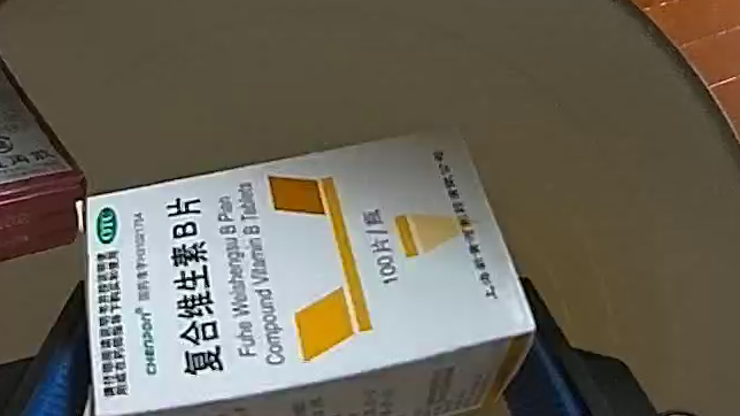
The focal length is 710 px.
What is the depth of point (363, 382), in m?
0.09
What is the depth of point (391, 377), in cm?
9.2
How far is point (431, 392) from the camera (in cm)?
9.9
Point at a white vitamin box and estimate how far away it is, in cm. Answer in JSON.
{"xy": [320, 298], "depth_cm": 9.5}
